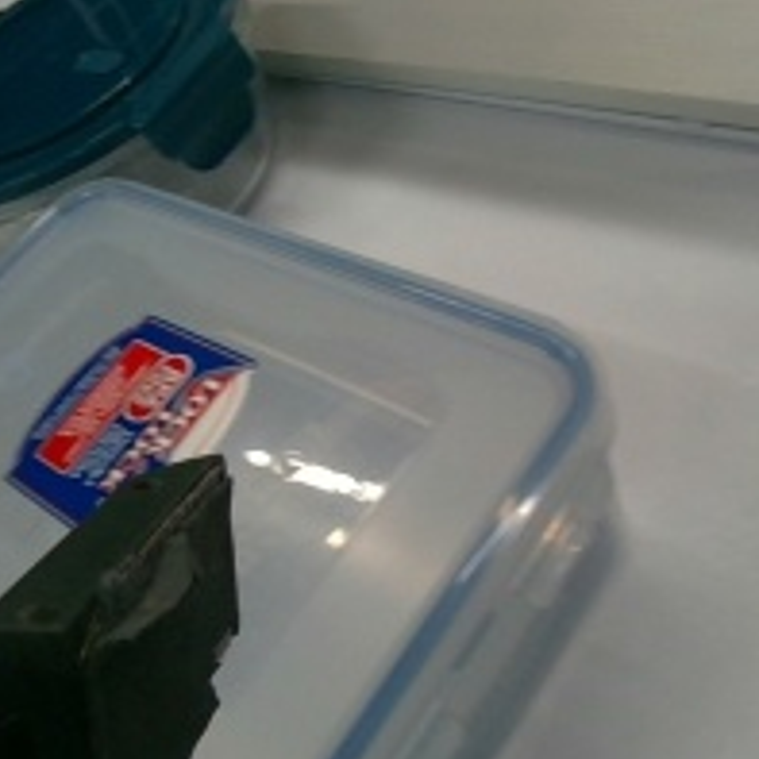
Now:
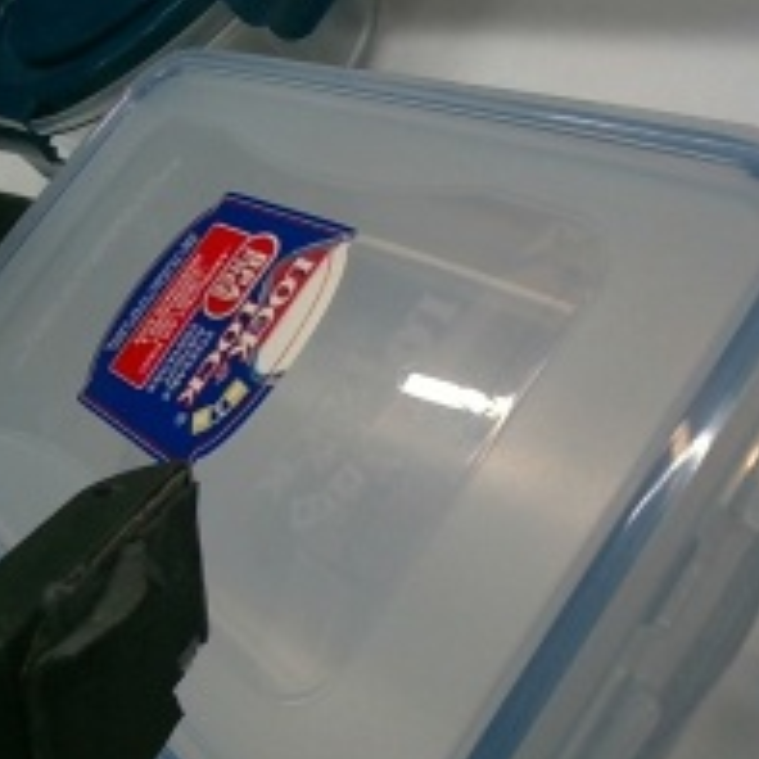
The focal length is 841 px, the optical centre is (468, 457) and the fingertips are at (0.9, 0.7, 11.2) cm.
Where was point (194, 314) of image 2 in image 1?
[116, 416]
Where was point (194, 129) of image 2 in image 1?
[117, 253]
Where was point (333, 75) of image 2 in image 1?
[244, 229]
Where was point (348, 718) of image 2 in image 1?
[233, 741]
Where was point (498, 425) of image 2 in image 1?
[368, 513]
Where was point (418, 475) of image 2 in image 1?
[302, 550]
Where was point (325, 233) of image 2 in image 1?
[231, 360]
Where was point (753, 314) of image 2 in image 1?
[537, 455]
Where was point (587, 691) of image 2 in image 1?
[409, 718]
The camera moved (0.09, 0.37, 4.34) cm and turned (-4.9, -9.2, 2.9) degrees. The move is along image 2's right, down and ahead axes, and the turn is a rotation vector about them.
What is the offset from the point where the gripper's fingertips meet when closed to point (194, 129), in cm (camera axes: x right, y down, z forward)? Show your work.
In image 1: (117, 253)
Lens distortion: small
With the camera's turn undone = (117, 253) rotated by (4.9, 9.2, -2.9) degrees = (250, 202)
Shift in y = 202 - 129 = 73 px
Pixels from centre = 202 - 457 = -255 px
Depth = (focal length × move down - pixels from centre × move ahead) / shift = (841 × 0.37 - (-255) × 4.34) / 73 = (311.17 - (-1106.7)) / 73 = 1417.87 / 73 = 19.4 cm
Right of the camera = (x - centre x) × depth / focal length = (194 - 468) × 19.4 / 841 = -6.3 cm
Down from the camera = (y - centre y) × depth / focal length = (129 - 457) × 19.4 / 841 = -7.6 cm
From the fingertips = (right, down, depth) - fingertips = (-6.3, -7.6, 19.4) - (0.9, 0.7, 11.2) = (-7.2, -8.3, 8.2) cm
Would the fingertips close on that exact spot? no
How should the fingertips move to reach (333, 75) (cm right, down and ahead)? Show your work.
In image 1: (244, 229)
Lens distortion: small
With the camera's turn undone = (244, 229) rotated by (4.9, 9.2, -2.9) degrees = (367, 166)
Shift in y = 166 - 75 = 91 px
Pixels from centre = 166 - 457 = -291 px
Depth = (focal length × move down - pixels from centre × move ahead) / shift = (841 × 0.37 - (-291) × 4.34) / 91 = (311.17 - (-1262.94)) / 91 = 1574.11 / 91 = 17.3 cm
Right of the camera = (x - centre x) × depth / focal length = (333 - 468) × 17.3 / 841 = -2.8 cm
Down from the camera = (y - centre y) × depth / focal length = (75 - 457) × 17.3 / 841 = -7.9 cm
From the fingertips = (right, down, depth) - fingertips = (-2.8, -7.9, 17.3) - (0.9, 0.7, 11.2) = (-3.7, -8.6, 6.1) cm
Would the fingertips close on that exact spot? no
